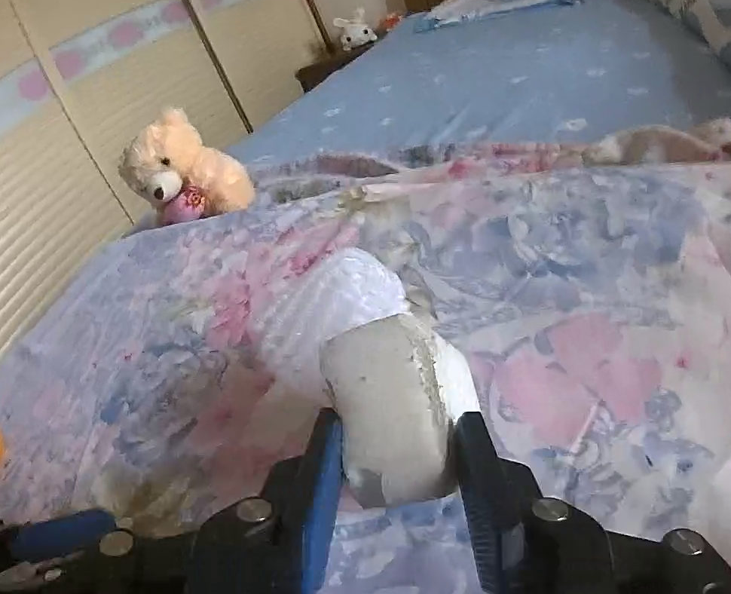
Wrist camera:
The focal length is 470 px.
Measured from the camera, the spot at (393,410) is 4.3 in away.
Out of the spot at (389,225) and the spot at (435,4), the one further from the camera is the spot at (435,4).
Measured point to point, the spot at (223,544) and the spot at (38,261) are 61.2 in apart.
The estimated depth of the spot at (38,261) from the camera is 48.1 in.
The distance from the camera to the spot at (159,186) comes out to 22.1 in.
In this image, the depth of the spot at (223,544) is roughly 2.7 in.
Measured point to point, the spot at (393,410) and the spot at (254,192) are 23.3 in apart.
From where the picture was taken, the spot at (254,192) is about 25.5 in away.
